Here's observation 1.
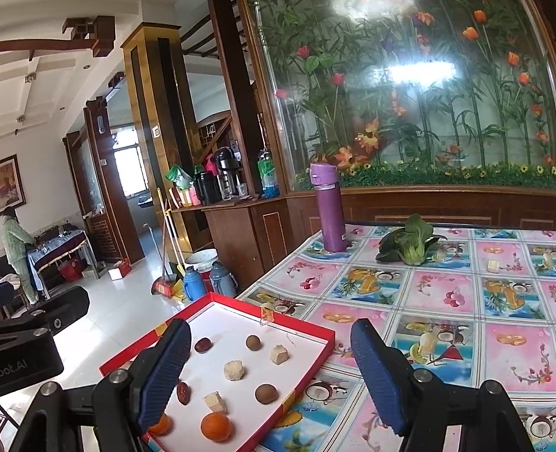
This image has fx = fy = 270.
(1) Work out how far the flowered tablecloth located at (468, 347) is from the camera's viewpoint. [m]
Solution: 0.266 metres
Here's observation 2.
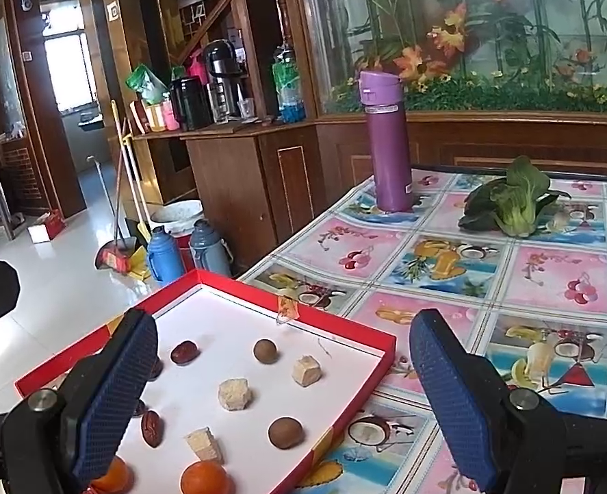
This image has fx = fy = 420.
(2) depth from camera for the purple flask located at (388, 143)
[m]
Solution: 0.626 metres
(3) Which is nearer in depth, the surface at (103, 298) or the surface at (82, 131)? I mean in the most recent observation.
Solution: the surface at (103, 298)
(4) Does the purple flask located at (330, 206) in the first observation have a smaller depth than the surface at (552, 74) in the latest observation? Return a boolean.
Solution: true
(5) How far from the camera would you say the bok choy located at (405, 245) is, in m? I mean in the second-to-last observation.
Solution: 0.508 metres
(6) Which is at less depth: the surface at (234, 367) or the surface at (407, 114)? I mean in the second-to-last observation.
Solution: the surface at (234, 367)
